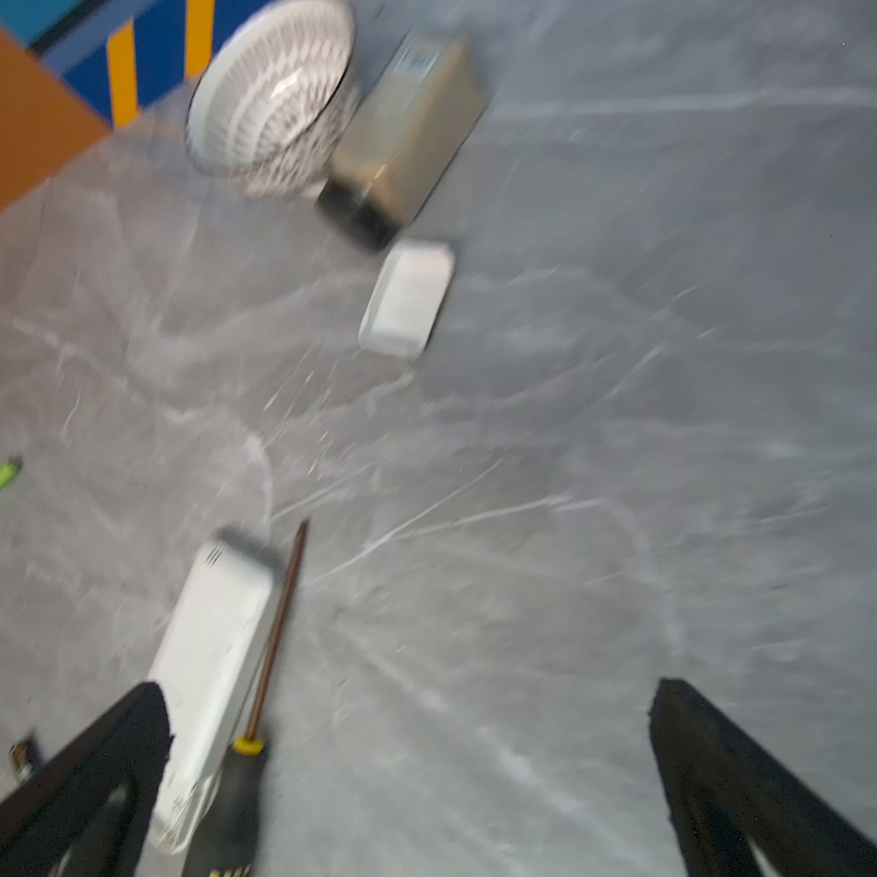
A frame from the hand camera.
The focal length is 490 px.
The screwdriver at column 227, row 832 relative to the end effector axis, up/down, as seen from the wrist camera? Report lengths in cm.
=> Down 15.5 centimeters.
Does the screwdriver at column 227, row 832 appear on the left or right relative to the tool tip?
=> Left.
Approach-axis distance from fingertips to the screwdriver at column 227, row 832, please. Report lengths in cm.
=> 5.4 centimeters.
